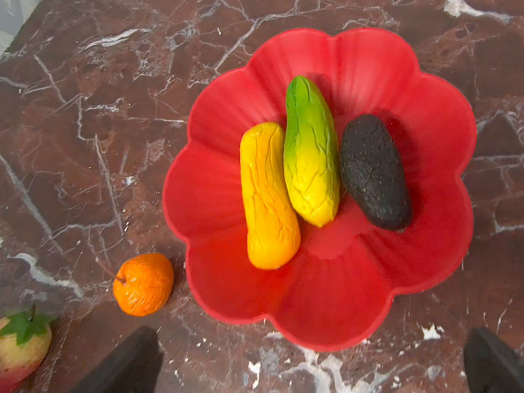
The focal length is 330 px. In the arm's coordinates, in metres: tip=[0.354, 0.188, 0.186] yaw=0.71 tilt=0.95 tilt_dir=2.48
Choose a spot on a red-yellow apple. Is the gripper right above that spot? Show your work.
Red-yellow apple: pixel (14, 347)
Where the gripper would land: (360, 331)
Error right in the image ≈ -0.299 m
Error up in the image ≈ -0.010 m
Image right, in the arm's axes = (cos(yaw), sin(yaw)) = (cos(0.71), sin(0.71)) = (0.758, 0.652)
Image up, in the arm's axes = (-sin(yaw), cos(yaw)) = (-0.652, 0.758)
Move = error right × image right + error up × image up = -0.299 × (0.758, 0.652) + (-0.010) × (-0.652, 0.758) = (-0.220, -0.203) m
Target = tip + move = (0.354, 0.188) + (-0.220, -0.203) = (0.134, -0.015) m
Length of the move = √((-0.220)² + (-0.203)²) = 0.299 m
Lined up (within 0.02 m)? 0.299 ≥ 0.02, so no
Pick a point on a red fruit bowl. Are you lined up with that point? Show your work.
Red fruit bowl: pixel (358, 65)
Where the gripper would land: (360, 331)
Error right in the image ≈ 0.013 m
Error up in the image ≈ 0.208 m
Image right, in the arm's axes = (cos(yaw), sin(yaw)) = (cos(0.71), sin(0.71)) = (0.758, 0.652)
Image up, in the arm's axes = (-sin(yaw), cos(yaw)) = (-0.652, 0.758)
Move = error right × image right + error up × image up = 0.013 × (0.758, 0.652) + 0.208 × (-0.652, 0.758) = (-0.126, 0.166) m
Target = tip + move = (0.354, 0.188) + (-0.126, 0.166) = (0.228, 0.354) m
Length of the move = √((-0.126)² + 0.166²) = 0.208 m
Lined up (within 0.02 m)? 0.208 ≥ 0.02, so no
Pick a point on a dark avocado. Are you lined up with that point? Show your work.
Dark avocado: pixel (375, 170)
Where the gripper would land: (360, 331)
Error right in the image ≈ 0.019 m
Error up in the image ≈ 0.101 m
Image right, in the arm's axes = (cos(yaw), sin(yaw)) = (cos(0.71), sin(0.71)) = (0.758, 0.652)
Image up, in the arm's axes = (-sin(yaw), cos(yaw)) = (-0.652, 0.758)
Move = error right × image right + error up × image up = 0.019 × (0.758, 0.652) + 0.101 × (-0.652, 0.758) = (-0.051, 0.089) m
Target = tip + move = (0.354, 0.188) + (-0.051, 0.089) = (0.303, 0.277) m
Length of the move = √((-0.051)² + 0.089²) = 0.103 m
Lined up (within 0.02 m)? 0.103 ≥ 0.02, so no
